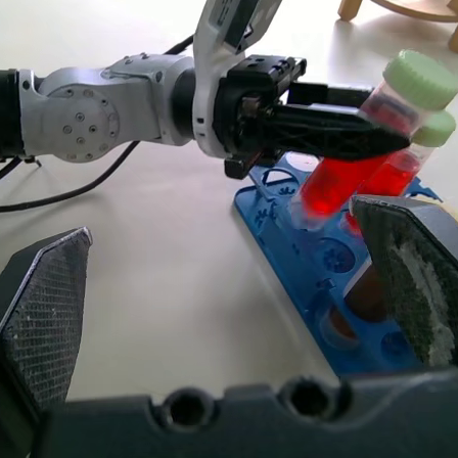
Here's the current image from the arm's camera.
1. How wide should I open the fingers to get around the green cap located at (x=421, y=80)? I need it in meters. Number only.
0.033
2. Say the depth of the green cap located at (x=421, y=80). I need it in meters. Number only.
0.189
